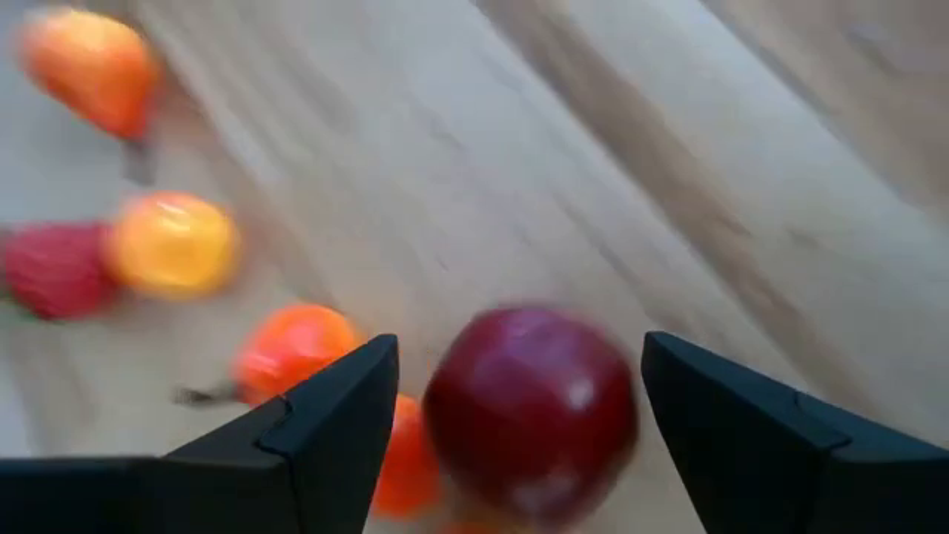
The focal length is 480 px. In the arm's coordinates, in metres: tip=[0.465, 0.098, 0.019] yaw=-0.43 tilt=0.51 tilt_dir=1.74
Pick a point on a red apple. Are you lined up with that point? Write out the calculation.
Red apple: pixel (530, 408)
Spot straight below the gripper: (530, 349)
Offset right in the picture ≈ 0.002 m
Offset up in the picture ≈ -0.011 m
Picture right, in the arm's axes = (cos(yaw), sin(yaw)) = (cos(-0.43), sin(-0.43)) = (0.909, -0.417)
Picture up, in the arm's axes = (-sin(yaw), cos(yaw)) = (0.417, 0.909)
Move = offset right · picture right + offset up · picture up = 0.002 · (0.909, -0.417) + (-0.011) · (0.417, 0.909) = (-0.003, -0.011) m
Goal = tip + move = (0.465, 0.098) + (-0.003, -0.011) = (0.462, 0.087) m
Length of the move = √((-0.003)² + (-0.011)²) = 0.011 m
Lined up (within 0.02 m)? 0.011 < 0.02, so yes
